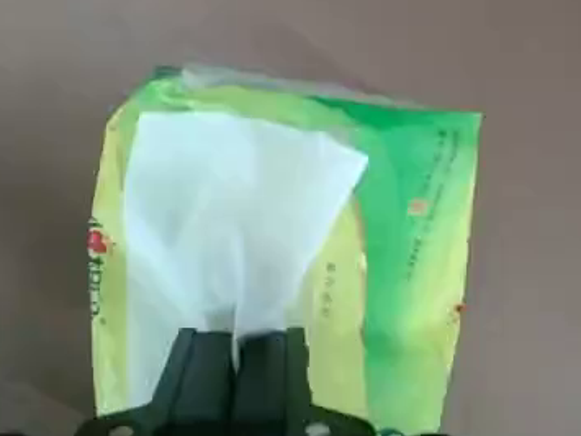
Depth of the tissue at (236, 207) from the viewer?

approximately 155 millimetres

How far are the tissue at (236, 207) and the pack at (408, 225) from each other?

approximately 62 millimetres

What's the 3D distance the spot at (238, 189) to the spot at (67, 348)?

approximately 110 millimetres

